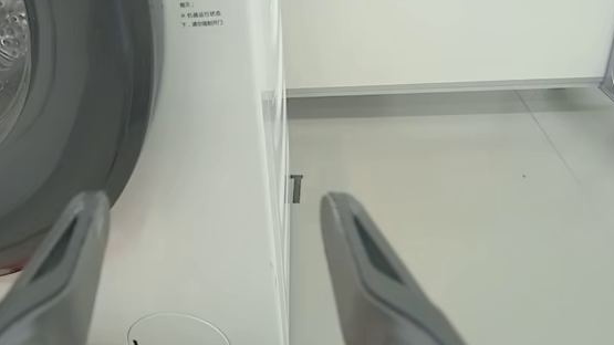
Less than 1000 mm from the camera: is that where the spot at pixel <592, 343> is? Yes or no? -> Yes.
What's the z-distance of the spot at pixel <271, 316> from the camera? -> About 50.9 cm.
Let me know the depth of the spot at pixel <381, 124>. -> About 106.9 cm.
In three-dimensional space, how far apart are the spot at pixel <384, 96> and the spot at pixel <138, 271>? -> About 78.9 cm.
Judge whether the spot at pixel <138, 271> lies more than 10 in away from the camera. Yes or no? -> Yes.
